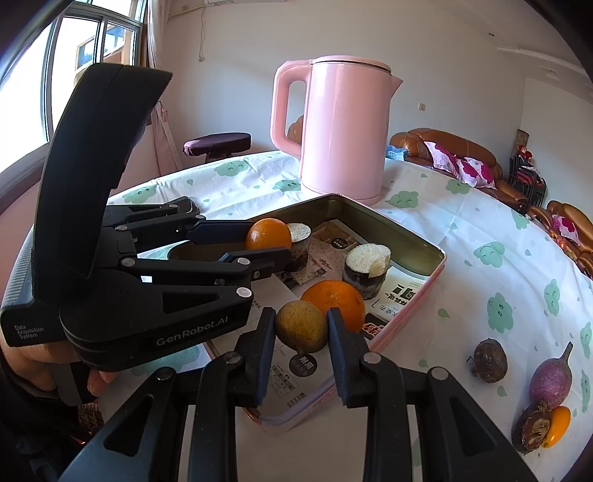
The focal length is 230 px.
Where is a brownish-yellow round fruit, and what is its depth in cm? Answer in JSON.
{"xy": [301, 325], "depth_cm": 10.6}
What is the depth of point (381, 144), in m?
0.29
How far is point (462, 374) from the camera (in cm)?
12.7
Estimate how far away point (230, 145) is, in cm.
166.8
